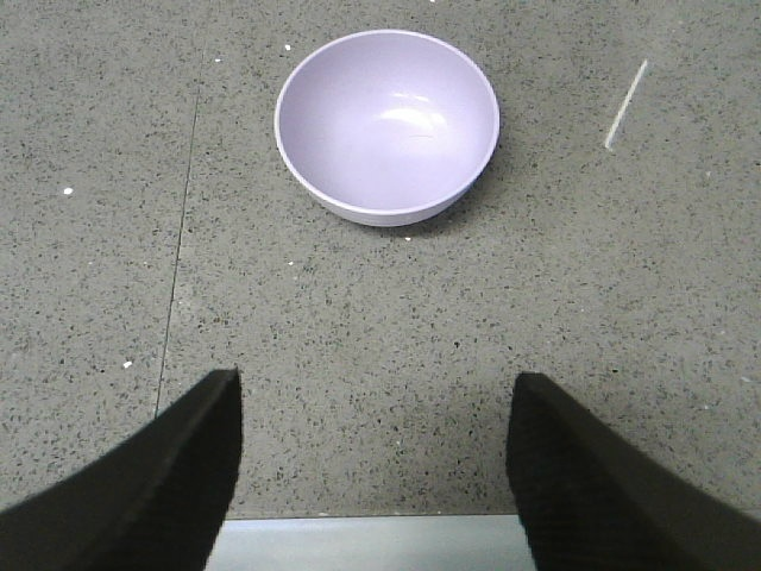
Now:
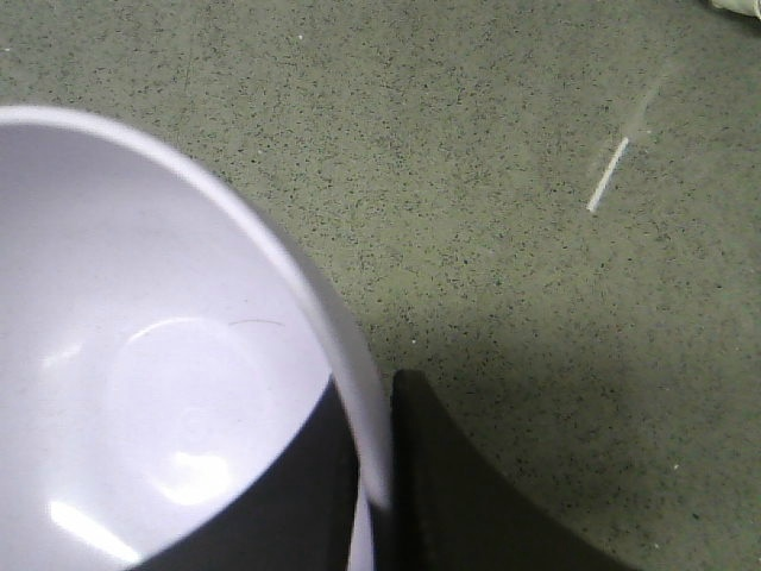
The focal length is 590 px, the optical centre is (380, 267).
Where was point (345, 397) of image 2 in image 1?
moved
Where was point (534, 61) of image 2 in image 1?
out of view
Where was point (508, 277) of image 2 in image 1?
[544, 159]
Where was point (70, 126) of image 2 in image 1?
moved
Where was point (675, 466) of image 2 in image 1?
[721, 331]
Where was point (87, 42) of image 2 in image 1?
out of view
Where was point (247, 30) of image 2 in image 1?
out of view
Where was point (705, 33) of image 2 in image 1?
out of view
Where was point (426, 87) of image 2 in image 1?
out of view
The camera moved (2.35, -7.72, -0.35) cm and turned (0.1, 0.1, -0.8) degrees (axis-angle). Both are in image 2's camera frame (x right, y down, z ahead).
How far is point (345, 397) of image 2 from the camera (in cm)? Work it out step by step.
Match in image 1: it moved, so can't triangulate
Estimated depth ~ 9.5 cm
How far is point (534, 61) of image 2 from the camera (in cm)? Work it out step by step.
Match in image 1: out of view, so can't triangulate
Estimated depth ~ 48.2 cm
